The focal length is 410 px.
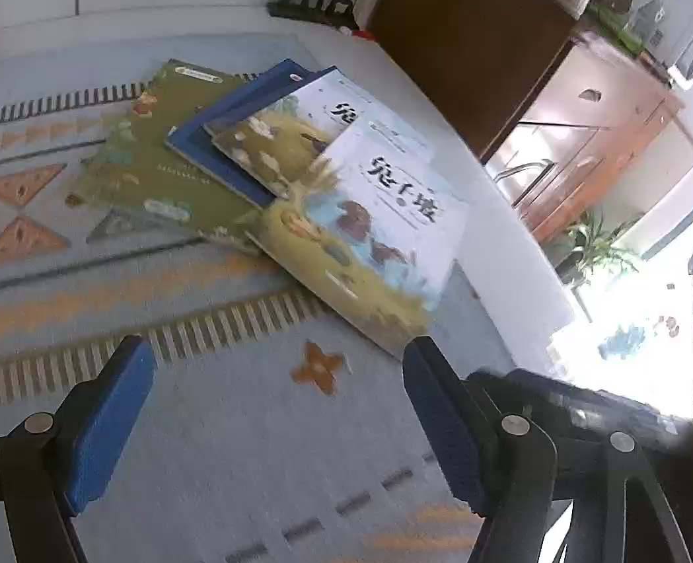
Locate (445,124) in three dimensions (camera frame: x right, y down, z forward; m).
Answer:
(0.147, -0.216, 0.535)

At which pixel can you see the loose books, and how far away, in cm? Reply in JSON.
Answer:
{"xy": [213, 164], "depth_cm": 33.0}

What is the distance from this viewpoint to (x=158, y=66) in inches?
14.97

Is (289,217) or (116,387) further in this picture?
(289,217)

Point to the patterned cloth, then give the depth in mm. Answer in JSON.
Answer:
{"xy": [213, 487], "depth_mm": 225}

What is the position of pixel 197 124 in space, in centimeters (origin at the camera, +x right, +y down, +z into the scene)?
(-13.9, -14.8, 34.5)

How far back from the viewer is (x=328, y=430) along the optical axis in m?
0.273

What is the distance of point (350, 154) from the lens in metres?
0.383

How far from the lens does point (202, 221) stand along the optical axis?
0.307 m

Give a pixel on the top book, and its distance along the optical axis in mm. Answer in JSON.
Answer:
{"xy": [378, 229], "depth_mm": 360}

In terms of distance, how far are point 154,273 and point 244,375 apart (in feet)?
0.328

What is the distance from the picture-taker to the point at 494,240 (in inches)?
17.46

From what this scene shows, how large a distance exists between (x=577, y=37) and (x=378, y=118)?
288 mm

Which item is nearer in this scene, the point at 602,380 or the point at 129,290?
the point at 129,290

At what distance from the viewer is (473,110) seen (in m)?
0.543

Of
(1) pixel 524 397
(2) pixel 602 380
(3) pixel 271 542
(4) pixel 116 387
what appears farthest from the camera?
(2) pixel 602 380

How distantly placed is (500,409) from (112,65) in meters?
0.485

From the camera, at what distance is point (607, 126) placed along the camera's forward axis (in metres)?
0.735

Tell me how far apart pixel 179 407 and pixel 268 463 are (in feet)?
0.227

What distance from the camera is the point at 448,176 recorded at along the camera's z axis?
0.469 metres
